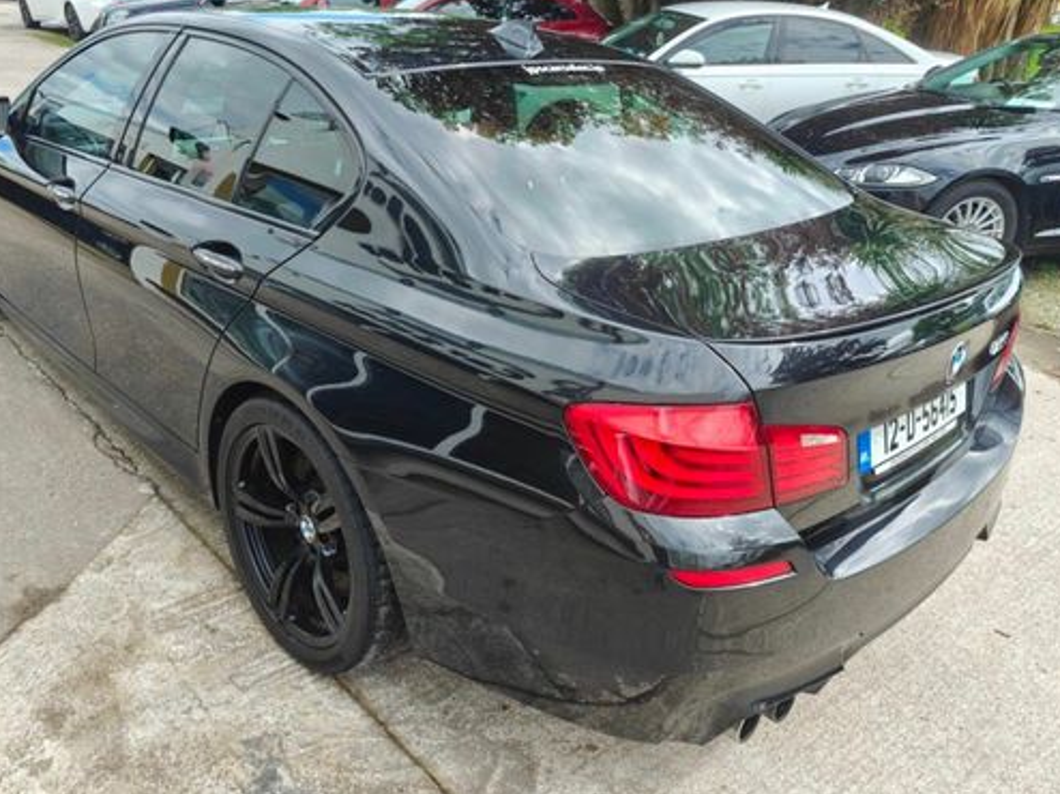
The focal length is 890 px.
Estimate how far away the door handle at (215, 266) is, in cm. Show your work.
Opposite edges: (192, 249), (242, 276)
Actual size ~ 13.4 cm
Size in pixels = sqrt((242 - 192)**2 + (276 - 249)**2) = 57 px
Distance from the camera = focal length * actual size / size in pixels = 890 * 13.4 / 57 = 209.2 cm
